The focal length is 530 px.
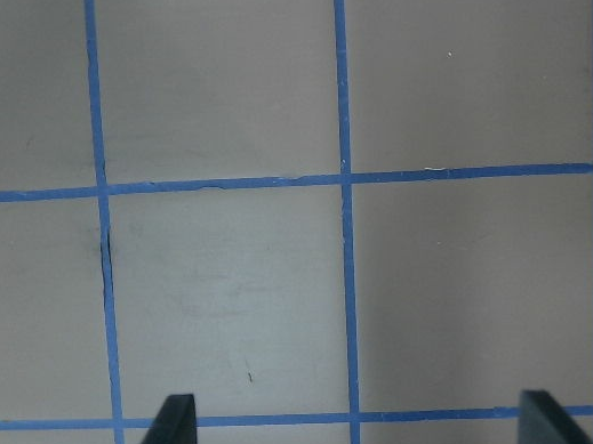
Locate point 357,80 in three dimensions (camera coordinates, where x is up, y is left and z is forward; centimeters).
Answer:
(13.5, -5.8, 50.0)

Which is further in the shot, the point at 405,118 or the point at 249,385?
the point at 249,385

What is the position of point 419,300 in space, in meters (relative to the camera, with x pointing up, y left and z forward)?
(-0.077, -0.120, 0.514)

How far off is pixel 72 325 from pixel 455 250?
0.39m

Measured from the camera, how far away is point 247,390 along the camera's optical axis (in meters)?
0.53

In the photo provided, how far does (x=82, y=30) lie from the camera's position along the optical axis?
51.5 cm

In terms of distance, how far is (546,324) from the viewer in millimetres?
506

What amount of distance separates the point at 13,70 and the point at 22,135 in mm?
64

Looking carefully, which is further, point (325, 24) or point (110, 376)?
point (110, 376)

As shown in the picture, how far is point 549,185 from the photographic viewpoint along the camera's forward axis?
1.624 ft

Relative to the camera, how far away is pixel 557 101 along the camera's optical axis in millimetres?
488

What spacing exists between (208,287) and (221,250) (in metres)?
0.04

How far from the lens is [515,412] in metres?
0.52

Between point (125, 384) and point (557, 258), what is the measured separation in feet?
1.46

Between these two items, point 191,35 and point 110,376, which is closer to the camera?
point 191,35

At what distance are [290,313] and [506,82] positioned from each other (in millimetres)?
303

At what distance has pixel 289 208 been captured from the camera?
516 millimetres

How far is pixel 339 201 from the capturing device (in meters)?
0.51

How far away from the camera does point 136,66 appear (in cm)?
51.4

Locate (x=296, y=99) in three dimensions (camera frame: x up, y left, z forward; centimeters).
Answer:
(11.8, 0.0, 50.6)

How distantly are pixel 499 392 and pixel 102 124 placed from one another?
1.540ft
